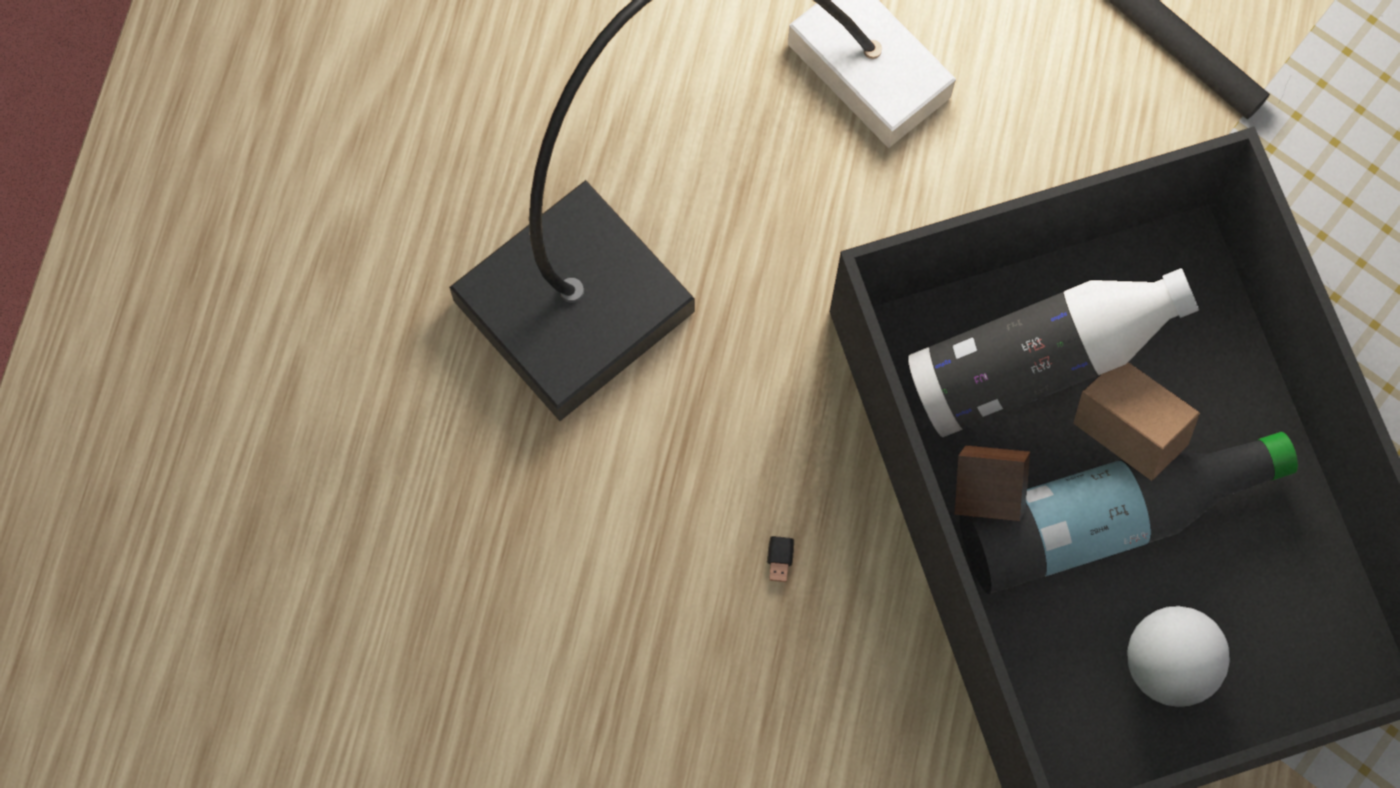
What's the z-distance of the block at x=992, y=483 from the camera? (Unit: m) 1.40 m.
What's the z-distance of the bottle at x=1114, y=511 from the camera? (Unit: m) 1.44 m.
What's the z-distance of the box at x=1136, y=419 from the camera? (Unit: m) 1.42 m.
What's the z-distance of the spot at x=197, y=50 from the camera? (Unit: m) 1.60 m.
